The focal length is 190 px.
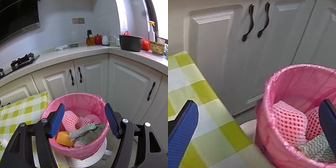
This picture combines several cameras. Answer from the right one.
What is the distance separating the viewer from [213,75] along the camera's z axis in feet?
2.096

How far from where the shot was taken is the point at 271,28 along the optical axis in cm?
66.2

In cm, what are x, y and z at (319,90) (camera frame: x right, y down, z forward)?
(15.9, 1.7, 43.7)

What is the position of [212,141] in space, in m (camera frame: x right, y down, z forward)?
(-0.067, 0.100, 0.320)

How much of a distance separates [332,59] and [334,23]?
0.501ft

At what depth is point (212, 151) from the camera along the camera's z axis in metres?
0.306

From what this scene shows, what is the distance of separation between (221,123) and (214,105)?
41 millimetres

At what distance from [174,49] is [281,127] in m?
0.325

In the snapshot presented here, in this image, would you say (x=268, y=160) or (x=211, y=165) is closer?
(x=211, y=165)

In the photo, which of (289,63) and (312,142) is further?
(289,63)

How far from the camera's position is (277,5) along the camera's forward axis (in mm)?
597

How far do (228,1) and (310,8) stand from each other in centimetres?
40.7

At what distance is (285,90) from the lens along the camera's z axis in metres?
0.429

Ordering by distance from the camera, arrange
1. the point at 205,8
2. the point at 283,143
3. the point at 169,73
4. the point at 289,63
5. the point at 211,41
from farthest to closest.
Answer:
the point at 289,63, the point at 211,41, the point at 205,8, the point at 169,73, the point at 283,143

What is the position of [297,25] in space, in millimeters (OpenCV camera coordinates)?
(190, -241, 755)

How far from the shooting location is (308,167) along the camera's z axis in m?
0.248

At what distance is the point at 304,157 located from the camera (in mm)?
249

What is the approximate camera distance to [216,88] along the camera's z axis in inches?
27.55

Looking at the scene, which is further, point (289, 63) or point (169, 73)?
point (289, 63)

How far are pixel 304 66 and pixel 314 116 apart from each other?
4.58 inches

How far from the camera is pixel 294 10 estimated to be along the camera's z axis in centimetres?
67.5

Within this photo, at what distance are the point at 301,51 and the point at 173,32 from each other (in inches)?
24.07

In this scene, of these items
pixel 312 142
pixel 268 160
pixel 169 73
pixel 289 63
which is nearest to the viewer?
pixel 268 160
